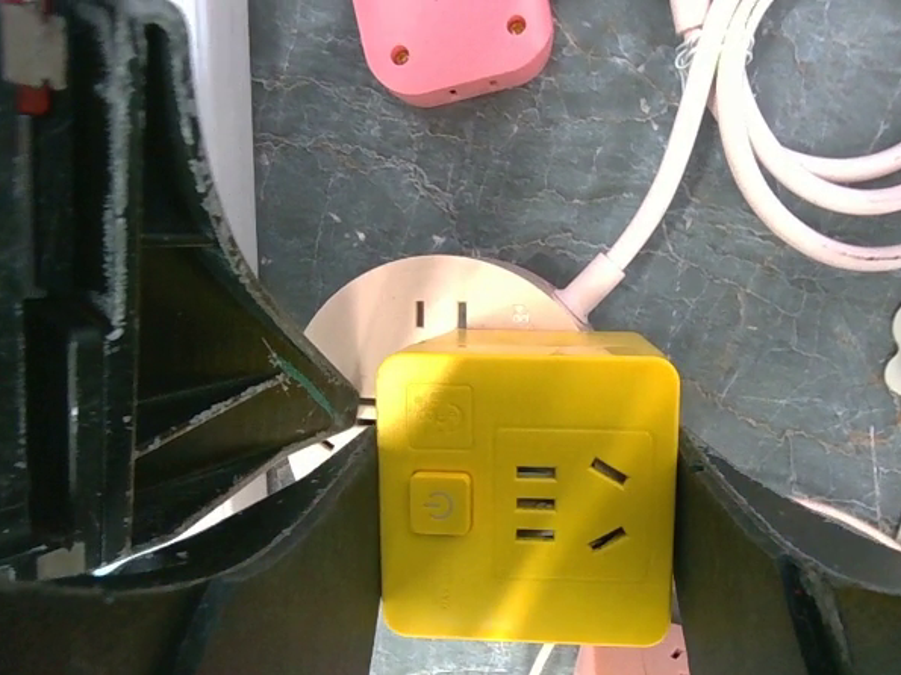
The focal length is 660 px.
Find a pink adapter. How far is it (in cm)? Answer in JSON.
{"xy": [462, 49], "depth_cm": 19.3}
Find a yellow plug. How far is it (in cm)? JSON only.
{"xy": [524, 415], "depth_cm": 12.6}
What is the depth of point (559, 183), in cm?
21.3
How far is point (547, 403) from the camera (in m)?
0.125
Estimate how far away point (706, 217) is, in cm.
21.1
